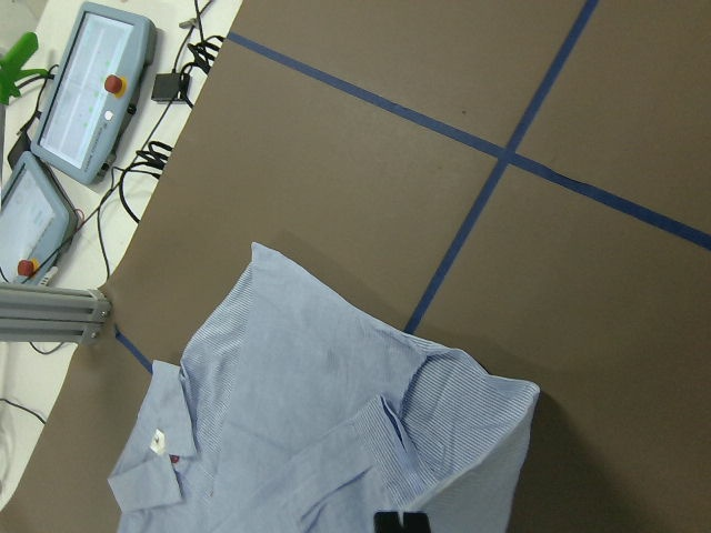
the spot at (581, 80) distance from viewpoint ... 43 cm
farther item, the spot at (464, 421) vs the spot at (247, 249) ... the spot at (247, 249)
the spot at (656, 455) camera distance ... 36 cm
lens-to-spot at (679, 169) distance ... 38 cm
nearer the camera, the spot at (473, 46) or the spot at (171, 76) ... the spot at (473, 46)
